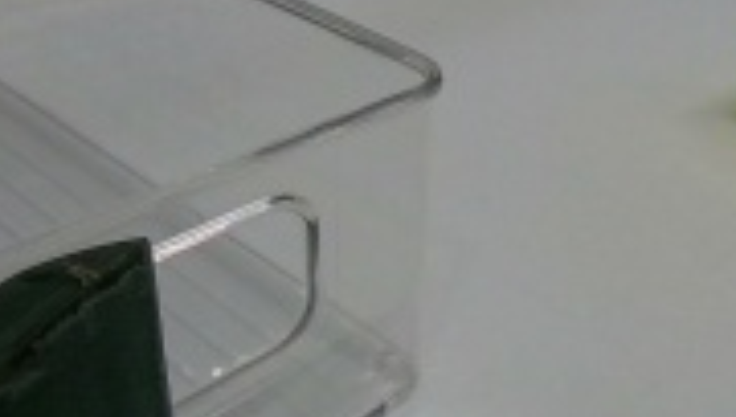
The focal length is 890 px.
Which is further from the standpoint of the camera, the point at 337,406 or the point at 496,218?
the point at 496,218

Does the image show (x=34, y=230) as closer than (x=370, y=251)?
No

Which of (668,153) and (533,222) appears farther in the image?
(668,153)

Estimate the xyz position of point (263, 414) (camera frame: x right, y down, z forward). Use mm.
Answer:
(-20, 40, 177)

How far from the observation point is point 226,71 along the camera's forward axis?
8.78 inches

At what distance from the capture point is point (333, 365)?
184 mm

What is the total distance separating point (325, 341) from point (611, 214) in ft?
0.42

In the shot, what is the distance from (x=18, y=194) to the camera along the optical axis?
0.28m

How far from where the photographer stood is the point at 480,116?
0.32m

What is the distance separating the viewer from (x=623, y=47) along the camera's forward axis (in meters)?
0.38

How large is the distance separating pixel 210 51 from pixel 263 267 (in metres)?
0.06

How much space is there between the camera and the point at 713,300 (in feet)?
0.77

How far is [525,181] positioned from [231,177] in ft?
0.54

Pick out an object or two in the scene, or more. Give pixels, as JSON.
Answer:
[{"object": "clear bin", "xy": [22, 165]}]

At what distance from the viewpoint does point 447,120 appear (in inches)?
12.60

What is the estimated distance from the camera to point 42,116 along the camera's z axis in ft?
1.04

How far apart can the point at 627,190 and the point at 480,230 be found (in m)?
0.06

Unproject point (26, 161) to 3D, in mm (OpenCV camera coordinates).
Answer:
(-102, -14, 292)
